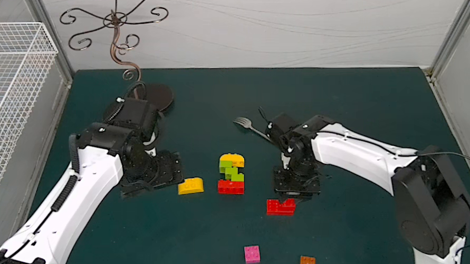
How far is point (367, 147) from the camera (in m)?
0.610
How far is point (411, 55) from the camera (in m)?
1.251
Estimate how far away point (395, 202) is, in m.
0.536
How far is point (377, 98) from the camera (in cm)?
118.5
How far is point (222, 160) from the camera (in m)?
0.995
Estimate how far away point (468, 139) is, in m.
1.134
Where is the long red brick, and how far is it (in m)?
(276, 207), 0.922 m
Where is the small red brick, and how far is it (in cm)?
(226, 187), 95.9 cm
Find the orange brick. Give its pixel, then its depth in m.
(307, 263), 0.841 m
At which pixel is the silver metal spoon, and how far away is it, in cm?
(245, 123), 110.2 cm
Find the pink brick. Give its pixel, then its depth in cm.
(252, 254), 85.7 cm
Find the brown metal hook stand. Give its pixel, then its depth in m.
(160, 97), 1.139 m
